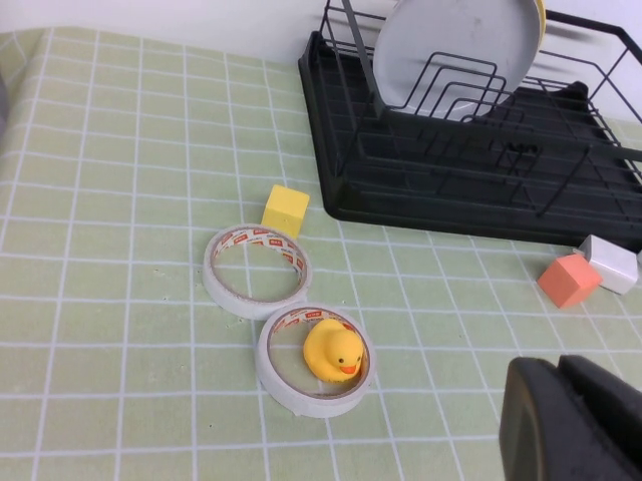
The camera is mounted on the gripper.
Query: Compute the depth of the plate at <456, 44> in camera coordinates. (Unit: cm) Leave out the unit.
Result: 69.4
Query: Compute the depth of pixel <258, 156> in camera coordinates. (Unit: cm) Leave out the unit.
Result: 64.1
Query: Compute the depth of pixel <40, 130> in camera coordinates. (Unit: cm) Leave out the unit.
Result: 58.1
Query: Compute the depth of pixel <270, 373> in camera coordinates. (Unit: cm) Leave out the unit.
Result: 44.5
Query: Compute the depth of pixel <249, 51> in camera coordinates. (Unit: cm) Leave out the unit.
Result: 77.8
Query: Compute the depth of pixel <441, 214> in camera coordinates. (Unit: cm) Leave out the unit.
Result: 62.1
